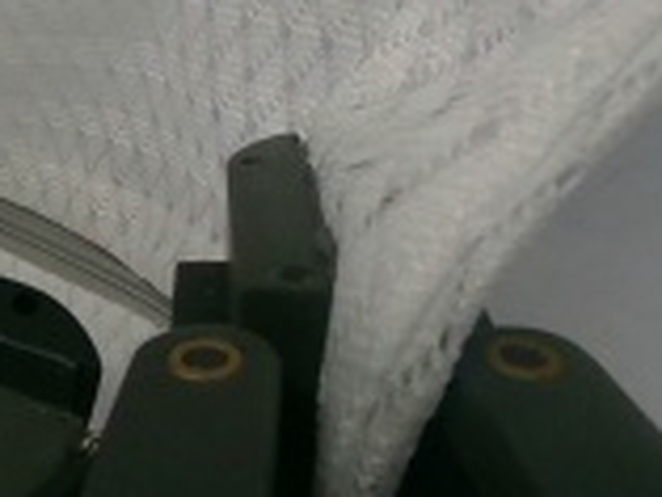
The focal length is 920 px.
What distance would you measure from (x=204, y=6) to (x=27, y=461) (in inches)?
4.03

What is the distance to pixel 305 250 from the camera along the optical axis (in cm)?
8.2

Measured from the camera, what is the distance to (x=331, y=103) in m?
0.127

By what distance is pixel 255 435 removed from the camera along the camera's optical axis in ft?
0.211

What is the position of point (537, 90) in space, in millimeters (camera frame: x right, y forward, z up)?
(20, 89, 15)

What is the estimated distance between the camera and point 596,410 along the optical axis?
2.74 inches

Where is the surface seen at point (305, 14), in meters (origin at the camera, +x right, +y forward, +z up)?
(-0.004, 0.141, 0.036)

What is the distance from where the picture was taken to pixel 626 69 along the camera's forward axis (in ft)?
0.287

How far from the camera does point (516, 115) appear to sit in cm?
8.8

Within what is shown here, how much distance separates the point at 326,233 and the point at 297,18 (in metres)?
0.065

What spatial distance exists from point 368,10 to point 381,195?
0.177 feet

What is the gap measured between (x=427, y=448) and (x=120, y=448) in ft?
0.092

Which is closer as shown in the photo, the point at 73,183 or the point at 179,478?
the point at 179,478

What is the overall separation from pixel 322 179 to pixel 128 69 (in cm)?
7.6

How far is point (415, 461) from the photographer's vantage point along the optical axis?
8.0 centimetres

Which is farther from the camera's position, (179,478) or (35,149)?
(35,149)

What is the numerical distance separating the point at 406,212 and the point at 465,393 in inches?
0.74

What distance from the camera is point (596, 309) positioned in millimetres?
134

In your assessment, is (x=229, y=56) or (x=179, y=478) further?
(x=229, y=56)

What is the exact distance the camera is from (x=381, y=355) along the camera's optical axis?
0.078 m

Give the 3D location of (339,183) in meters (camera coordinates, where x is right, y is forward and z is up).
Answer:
(0.001, 0.092, 0.007)
